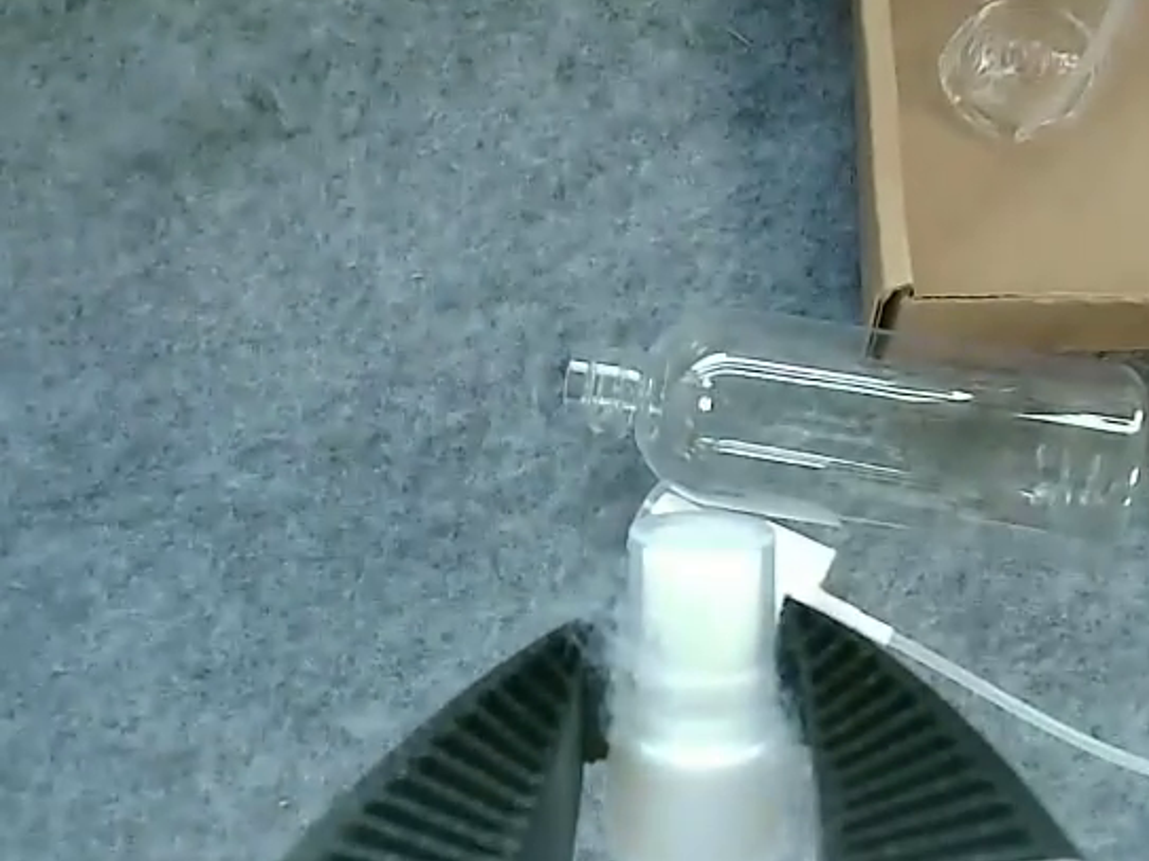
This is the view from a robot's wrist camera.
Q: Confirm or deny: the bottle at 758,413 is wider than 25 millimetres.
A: yes
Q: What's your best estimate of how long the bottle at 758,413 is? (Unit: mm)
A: I make the bottle at 758,413 about 129 millimetres.
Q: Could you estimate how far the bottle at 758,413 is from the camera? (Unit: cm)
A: Around 22 centimetres.
